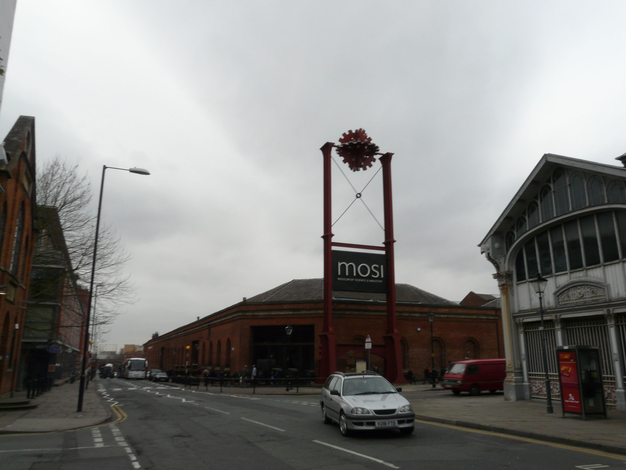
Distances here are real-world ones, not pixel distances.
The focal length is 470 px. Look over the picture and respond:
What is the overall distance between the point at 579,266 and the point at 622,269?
1.80 metres

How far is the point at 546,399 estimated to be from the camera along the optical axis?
659 inches

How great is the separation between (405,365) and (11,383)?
92.1 ft

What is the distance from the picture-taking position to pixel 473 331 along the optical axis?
42406 millimetres

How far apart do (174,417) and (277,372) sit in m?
22.5

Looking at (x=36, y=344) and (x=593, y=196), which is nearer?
(x=593, y=196)

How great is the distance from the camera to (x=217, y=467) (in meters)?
7.95

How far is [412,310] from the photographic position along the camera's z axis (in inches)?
1586

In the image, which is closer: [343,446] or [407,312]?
[343,446]

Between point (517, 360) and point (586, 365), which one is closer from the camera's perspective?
point (586, 365)

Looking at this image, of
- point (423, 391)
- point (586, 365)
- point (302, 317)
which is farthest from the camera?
point (302, 317)

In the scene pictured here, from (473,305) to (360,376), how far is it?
63.3 m

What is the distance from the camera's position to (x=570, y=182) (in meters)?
16.8

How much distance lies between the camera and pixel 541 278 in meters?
15.4

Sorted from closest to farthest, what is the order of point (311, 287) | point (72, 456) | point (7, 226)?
point (72, 456), point (7, 226), point (311, 287)

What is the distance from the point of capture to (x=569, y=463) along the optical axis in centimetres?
801

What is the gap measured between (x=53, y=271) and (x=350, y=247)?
19.9 m

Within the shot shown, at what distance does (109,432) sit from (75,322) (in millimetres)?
31409

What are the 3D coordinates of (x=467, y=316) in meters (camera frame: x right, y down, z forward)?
(14.00, 7.40, 42.31)

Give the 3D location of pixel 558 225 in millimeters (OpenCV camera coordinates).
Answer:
(9182, -355, 17422)

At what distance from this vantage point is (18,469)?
7980 millimetres

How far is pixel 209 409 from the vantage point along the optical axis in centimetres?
1789

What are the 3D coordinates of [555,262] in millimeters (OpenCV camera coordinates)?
(9075, 1031, 17438)
